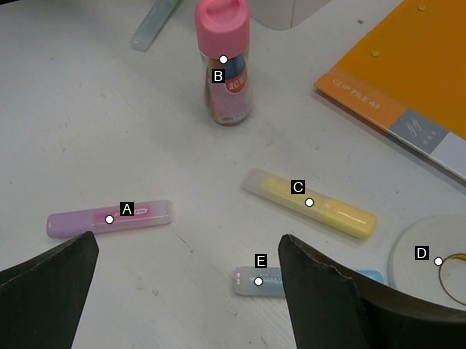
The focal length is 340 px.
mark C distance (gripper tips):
0.183 m
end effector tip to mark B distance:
0.186 m
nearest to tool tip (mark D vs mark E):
mark E
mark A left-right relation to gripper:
left
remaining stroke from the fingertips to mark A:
0.108 m
